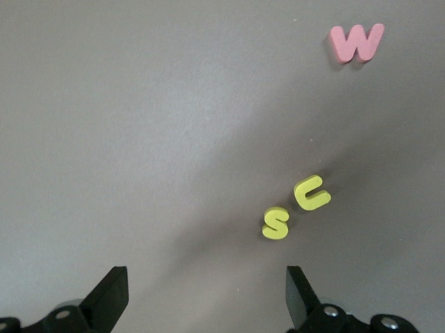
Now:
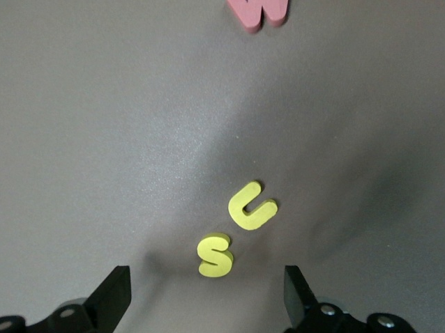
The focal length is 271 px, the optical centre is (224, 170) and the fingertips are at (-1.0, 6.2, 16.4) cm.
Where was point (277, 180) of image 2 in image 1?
[335, 178]
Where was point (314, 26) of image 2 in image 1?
[390, 69]
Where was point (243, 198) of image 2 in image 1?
[307, 186]
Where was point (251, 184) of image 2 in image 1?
[315, 178]
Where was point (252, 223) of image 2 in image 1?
[309, 206]
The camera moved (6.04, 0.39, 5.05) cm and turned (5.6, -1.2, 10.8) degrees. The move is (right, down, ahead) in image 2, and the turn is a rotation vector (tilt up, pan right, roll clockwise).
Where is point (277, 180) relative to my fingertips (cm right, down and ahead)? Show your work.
Same point in image 1: (335, 178)
Lens distortion: small
Without the rotation = (335, 178) rotated by (-5.6, 1.2, -10.8) degrees = (344, 183)
Parallax in x = 344 - 277 = 67 px
Pixels from centre = 344 - 224 = 120 px
Depth = (focal length * move right - pixels from centre * move ahead) / parallax = (271 * 6.04 - 120 * 5.05) / 67 = (1636.84 - 606) / 67 = 1030.84 / 67 = 15.4 cm
Right of the camera = (x - centre x) * depth / focal length = (277 - 224) * 15.4 / 271 = 3.0 cm
Down from the camera = (y - centre y) * depth / focal length = (180 - 170) * 15.4 / 271 = 0.6 cm
Offset = (right, down, depth) - fingertips = (3.0, 0.6, 15.4) - (-1.0, 6.2, 16.4) = (4.0, -5.6, -1.0) cm
Is that point where the fingertips would close? no
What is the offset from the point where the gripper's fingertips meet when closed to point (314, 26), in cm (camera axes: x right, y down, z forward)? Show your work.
Same point in image 1: (390, 69)
Lens distortion: small
Without the rotation = (390, 69) rotated by (-5.6, 1.2, -10.8) degrees = (373, 68)
Parallax in x = 373 - 314 = 59 px
Pixels from centre = 373 - 224 = 149 px
Depth = (focal length * move right - pixels from centre * move ahead) / parallax = (271 * 6.04 - 149 * 5.05) / 59 = (1636.84 - 752.45) / 59 = 884.39 / 59 = 15.0 cm
Right of the camera = (x - centre x) * depth / focal length = (314 - 224) * 15.0 / 271 = 5.0 cm
Down from the camera = (y - centre y) * depth / focal length = (26 - 170) * 15.0 / 271 = -8.0 cm
Offset = (right, down, depth) - fingertips = (5.0, -8.0, 15.0) - (-1.0, 6.2, 16.4) = (6.0, -14.2, -1.4) cm
Is that point where the fingertips would close? no
